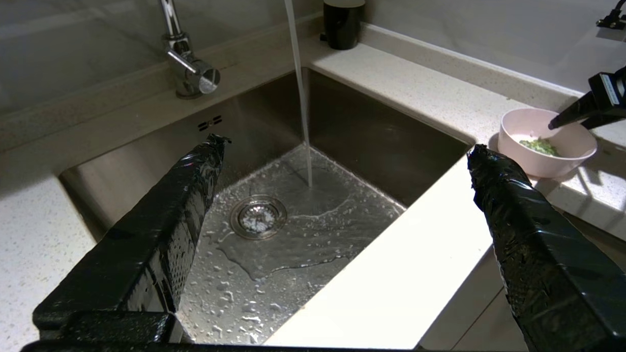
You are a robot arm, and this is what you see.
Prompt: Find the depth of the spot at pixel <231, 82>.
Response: Depth: 0.66 m.

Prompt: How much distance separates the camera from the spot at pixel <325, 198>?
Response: Somewhere near 0.72 m.

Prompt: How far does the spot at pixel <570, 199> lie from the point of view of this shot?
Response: Around 0.46 m.

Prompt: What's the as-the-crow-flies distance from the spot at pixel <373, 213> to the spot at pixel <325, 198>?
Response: 0.11 m or so.

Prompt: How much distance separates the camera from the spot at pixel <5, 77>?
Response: 0.48 m from the camera.

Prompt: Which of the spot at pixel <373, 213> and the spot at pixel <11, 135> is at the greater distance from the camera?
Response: Farther: the spot at pixel <373, 213>

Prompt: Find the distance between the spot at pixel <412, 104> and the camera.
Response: It's roughly 0.60 m from the lens.

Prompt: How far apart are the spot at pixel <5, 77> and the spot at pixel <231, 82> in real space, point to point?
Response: Somewhere around 0.34 m.

